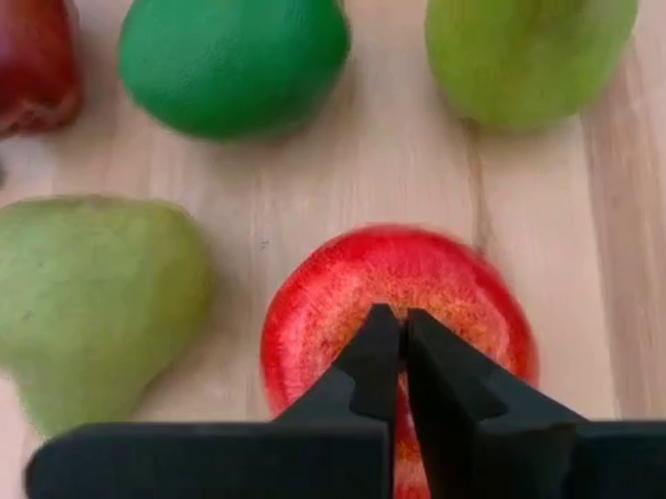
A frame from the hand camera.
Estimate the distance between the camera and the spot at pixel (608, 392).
Around 16.2 centimetres.
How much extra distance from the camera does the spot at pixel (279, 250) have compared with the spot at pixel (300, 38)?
Around 3.8 centimetres.
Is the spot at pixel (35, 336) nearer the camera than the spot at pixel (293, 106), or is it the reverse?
The spot at pixel (35, 336).
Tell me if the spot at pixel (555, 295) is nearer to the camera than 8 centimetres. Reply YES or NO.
NO.
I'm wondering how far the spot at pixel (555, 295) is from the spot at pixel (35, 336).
Around 17.5 centimetres.
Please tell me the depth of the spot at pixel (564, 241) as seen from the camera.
Around 17.4 centimetres.
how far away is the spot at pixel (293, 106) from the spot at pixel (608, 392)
Around 15.9 centimetres.
